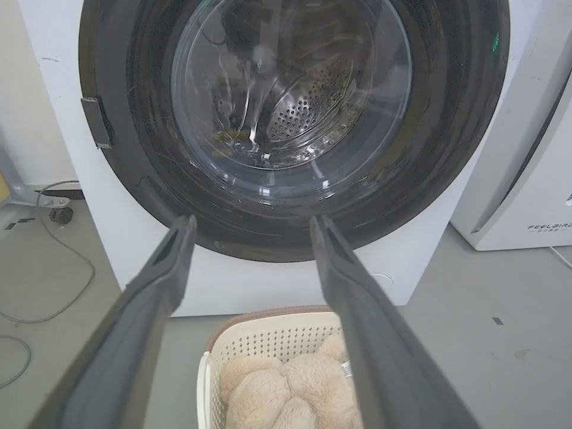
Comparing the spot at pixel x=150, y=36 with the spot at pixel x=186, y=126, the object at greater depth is the spot at pixel x=186, y=126.
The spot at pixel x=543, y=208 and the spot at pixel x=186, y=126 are 892 mm apart.
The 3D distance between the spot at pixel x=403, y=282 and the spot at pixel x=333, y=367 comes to 253 mm.
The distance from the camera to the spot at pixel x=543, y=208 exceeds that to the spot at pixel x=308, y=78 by 381 mm.
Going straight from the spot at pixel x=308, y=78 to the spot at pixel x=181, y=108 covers 178 mm.
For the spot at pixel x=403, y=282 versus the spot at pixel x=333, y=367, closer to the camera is the spot at pixel x=333, y=367.
